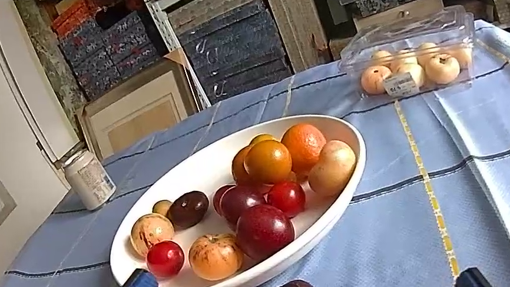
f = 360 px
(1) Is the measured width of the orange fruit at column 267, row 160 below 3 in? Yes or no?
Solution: Yes
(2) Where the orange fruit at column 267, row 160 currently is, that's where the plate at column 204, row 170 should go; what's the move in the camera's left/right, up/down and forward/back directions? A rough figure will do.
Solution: 3 in right; 0 in up; 5 in back
